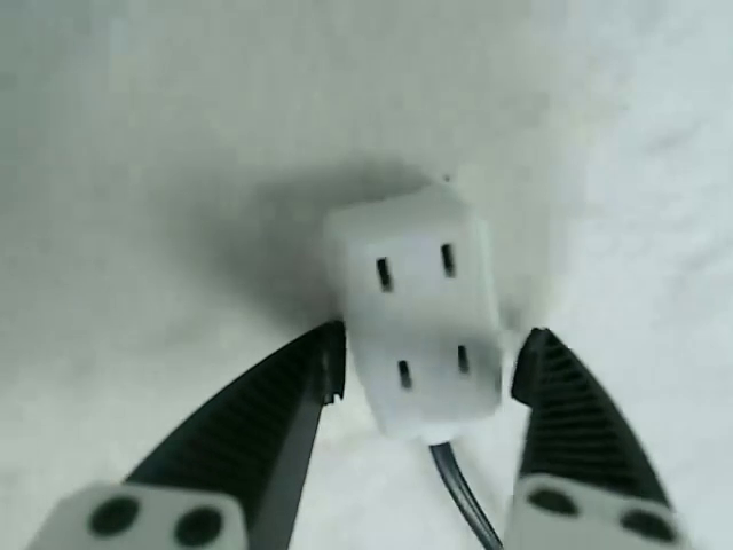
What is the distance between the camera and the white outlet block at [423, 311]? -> about 10.7 cm
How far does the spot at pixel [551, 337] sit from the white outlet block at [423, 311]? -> about 3.1 cm
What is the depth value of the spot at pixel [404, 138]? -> about 10.8 cm
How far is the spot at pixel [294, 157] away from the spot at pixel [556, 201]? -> about 5.9 cm
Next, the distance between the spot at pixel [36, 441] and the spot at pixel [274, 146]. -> about 9.2 cm
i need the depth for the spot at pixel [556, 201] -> about 11.7 cm
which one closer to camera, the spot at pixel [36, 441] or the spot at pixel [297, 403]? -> the spot at pixel [297, 403]
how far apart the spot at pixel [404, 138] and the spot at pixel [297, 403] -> about 5.8 cm
